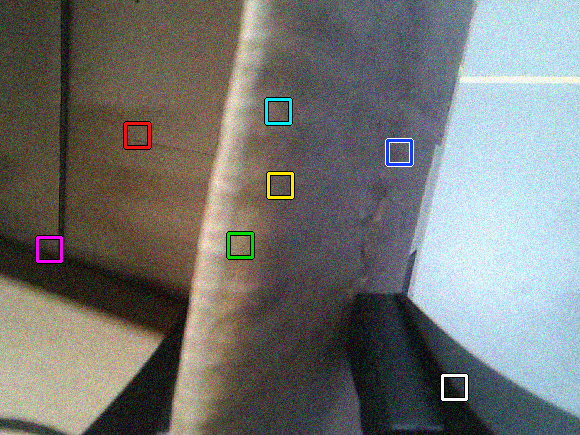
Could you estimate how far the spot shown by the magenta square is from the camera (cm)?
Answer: 41.2 cm
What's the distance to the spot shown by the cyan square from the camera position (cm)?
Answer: 6.1 cm
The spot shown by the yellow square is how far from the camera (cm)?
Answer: 6.5 cm
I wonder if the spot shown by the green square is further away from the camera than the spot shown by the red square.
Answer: No
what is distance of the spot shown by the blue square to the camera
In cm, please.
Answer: 12.6 cm
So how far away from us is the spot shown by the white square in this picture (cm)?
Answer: 6.9 cm
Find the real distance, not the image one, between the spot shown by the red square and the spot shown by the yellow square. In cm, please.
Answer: 32.7 cm
